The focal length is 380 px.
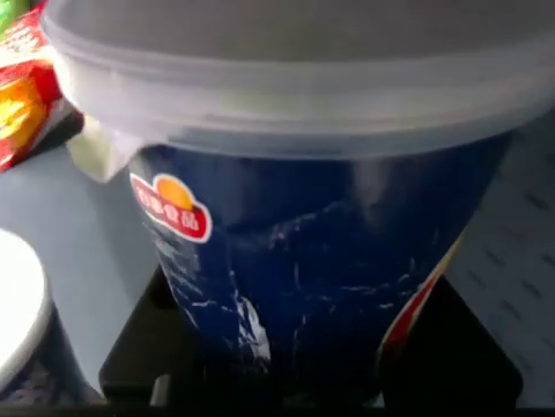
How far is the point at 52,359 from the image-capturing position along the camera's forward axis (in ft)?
0.394

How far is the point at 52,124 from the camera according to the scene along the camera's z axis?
455 millimetres

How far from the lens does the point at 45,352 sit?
0.116 meters

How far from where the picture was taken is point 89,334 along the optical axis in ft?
0.955

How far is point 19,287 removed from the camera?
0.117 m
